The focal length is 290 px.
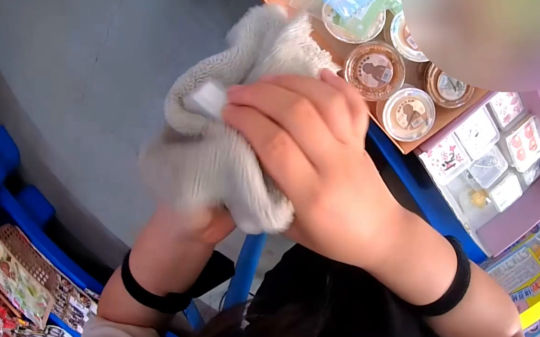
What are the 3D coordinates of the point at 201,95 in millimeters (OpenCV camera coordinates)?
(-43, -44, 170)

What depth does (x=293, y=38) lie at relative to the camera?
0.576ft

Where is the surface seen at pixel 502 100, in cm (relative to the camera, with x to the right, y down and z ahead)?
(28.6, -9.4, 27.0)

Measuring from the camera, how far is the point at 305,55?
0.602 feet

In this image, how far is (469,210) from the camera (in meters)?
0.379

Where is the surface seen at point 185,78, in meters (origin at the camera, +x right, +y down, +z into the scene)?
(-0.061, -0.063, 0.193)

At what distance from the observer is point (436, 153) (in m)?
0.316

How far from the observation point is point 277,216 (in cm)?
14.2

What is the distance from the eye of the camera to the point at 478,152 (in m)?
0.303

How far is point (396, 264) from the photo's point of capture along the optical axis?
17.1 cm

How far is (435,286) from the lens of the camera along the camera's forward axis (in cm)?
17.5

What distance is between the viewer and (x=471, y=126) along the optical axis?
291mm
